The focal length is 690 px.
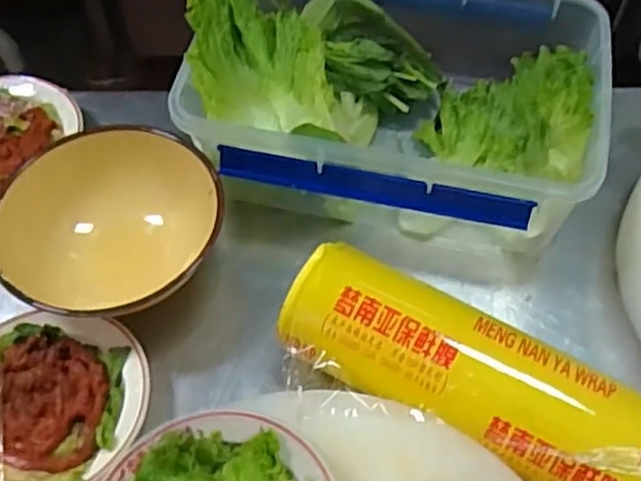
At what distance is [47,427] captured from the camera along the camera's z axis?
0.513 m

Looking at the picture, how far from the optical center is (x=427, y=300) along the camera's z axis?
0.490 meters

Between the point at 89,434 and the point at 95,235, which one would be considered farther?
the point at 95,235

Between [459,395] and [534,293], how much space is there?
0.579 ft

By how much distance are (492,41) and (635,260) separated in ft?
0.804

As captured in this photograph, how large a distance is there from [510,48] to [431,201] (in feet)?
0.681

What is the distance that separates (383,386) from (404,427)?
0.031m

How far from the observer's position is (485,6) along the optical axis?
2.060ft

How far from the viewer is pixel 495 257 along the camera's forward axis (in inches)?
23.64

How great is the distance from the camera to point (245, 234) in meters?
0.629

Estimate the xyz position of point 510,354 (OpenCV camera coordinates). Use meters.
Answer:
(0.128, 0.077, 0.458)

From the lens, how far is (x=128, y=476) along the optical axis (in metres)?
0.425

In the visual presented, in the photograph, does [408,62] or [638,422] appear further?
[408,62]

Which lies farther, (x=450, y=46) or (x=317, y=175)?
(x=450, y=46)

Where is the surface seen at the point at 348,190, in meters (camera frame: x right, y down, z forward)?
(0.023, -0.039, 0.542)

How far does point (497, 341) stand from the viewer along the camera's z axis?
464 millimetres

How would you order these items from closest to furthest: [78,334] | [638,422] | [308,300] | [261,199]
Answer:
[638,422]
[308,300]
[78,334]
[261,199]

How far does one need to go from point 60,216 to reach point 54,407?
0.147 metres

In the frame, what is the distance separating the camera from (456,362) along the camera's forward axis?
45.7cm

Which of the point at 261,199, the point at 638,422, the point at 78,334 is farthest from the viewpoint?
the point at 261,199

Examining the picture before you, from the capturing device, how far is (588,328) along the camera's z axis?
568 mm

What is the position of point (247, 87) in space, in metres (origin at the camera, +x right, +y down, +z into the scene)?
(-0.060, -0.127, 0.585)

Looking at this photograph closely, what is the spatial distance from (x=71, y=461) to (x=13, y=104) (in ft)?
1.099
